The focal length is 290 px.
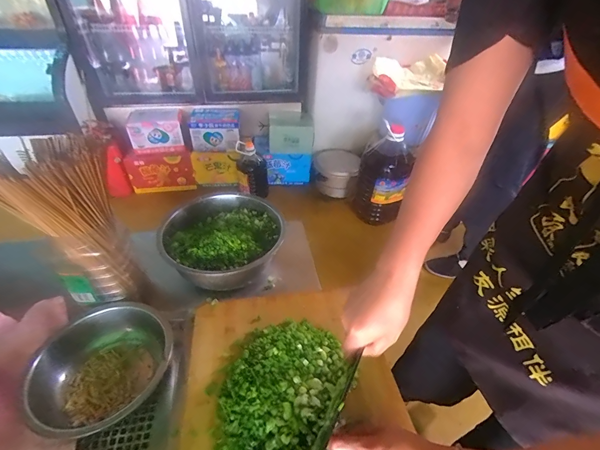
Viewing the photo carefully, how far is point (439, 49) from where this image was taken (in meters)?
1.63

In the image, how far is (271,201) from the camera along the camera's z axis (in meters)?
1.83

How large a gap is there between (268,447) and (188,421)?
11.1 centimetres

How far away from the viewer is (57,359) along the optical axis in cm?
43.2

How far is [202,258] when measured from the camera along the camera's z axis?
52.3 centimetres

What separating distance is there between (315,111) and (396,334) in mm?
1611

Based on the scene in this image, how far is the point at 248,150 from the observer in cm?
160.5

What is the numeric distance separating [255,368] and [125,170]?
1631mm

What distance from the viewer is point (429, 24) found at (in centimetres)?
158.2

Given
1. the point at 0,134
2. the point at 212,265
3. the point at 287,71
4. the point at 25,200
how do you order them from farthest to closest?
the point at 287,71, the point at 0,134, the point at 212,265, the point at 25,200

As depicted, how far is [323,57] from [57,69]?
1.34 m

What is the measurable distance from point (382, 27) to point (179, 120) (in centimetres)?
121.2

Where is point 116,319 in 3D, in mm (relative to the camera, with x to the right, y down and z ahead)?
(-304, 157, 490)

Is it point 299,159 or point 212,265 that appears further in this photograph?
point 299,159

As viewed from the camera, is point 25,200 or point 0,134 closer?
point 25,200

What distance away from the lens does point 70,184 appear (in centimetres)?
36.7

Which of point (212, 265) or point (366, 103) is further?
point (366, 103)

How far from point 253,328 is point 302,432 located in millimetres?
169

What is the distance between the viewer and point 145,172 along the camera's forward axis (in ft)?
5.74

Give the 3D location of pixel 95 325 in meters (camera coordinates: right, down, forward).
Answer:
(-0.327, 0.160, 0.471)

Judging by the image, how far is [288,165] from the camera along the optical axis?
182.1 cm

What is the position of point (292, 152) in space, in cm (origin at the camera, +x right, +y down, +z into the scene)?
(-4.4, -44.4, 180.8)

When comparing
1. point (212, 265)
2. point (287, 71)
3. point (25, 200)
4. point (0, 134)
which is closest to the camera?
point (25, 200)
